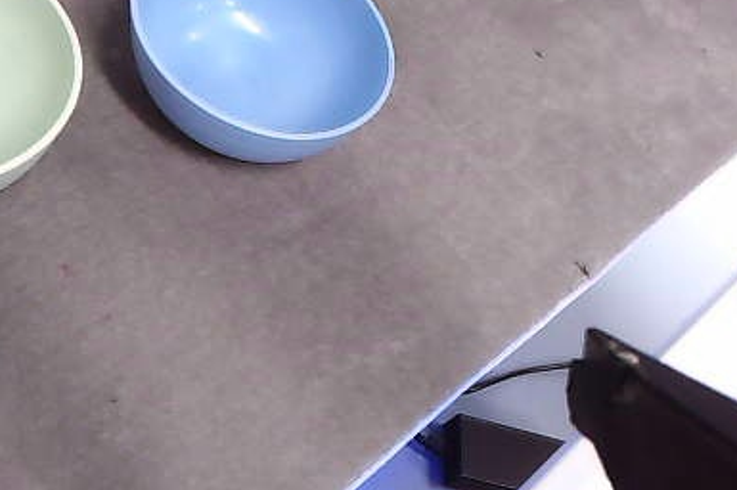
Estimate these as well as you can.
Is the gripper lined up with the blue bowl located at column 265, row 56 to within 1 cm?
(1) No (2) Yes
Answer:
1
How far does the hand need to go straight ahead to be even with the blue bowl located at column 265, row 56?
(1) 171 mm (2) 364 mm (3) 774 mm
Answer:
2
